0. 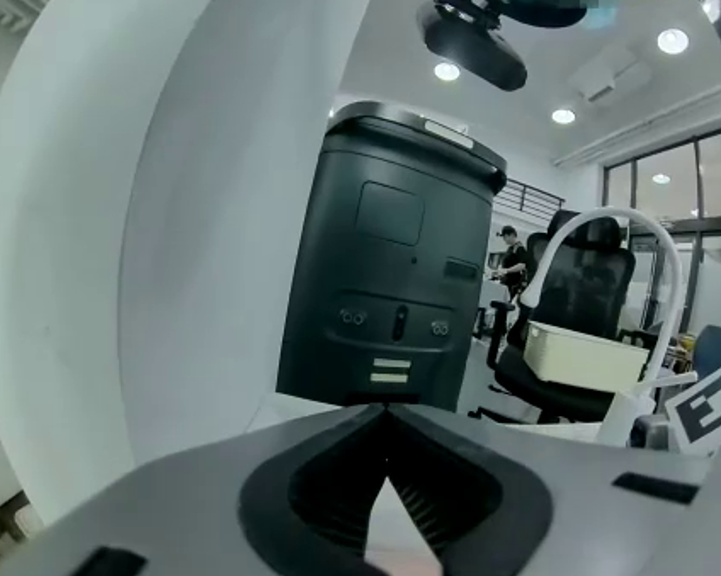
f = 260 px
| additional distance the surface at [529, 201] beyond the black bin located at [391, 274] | 487 centimeters |
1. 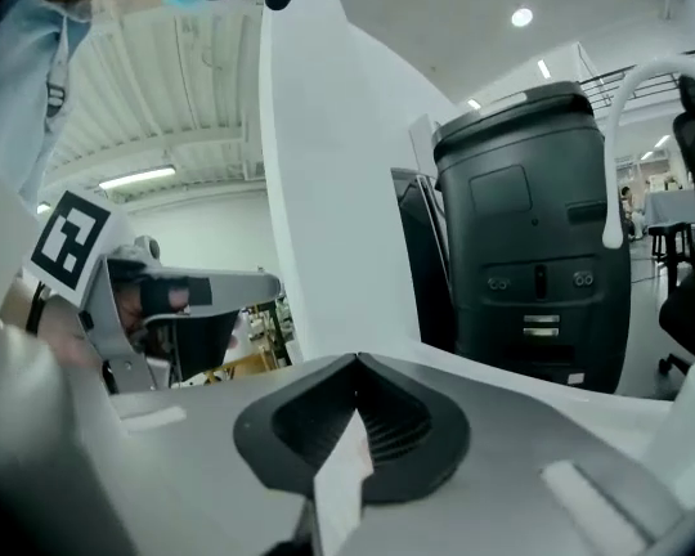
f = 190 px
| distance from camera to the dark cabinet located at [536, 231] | 35 centimeters |
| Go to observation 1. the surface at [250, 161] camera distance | 252 centimeters |
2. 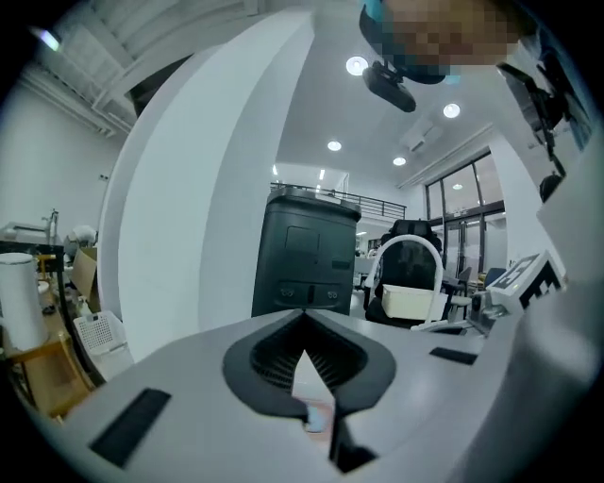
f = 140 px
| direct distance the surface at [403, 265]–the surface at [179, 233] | 135 centimeters |
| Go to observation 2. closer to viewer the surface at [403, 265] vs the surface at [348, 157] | The surface at [403, 265] |
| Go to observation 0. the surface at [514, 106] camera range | 439 centimeters |
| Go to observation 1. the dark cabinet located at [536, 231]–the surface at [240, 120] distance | 302 centimeters |
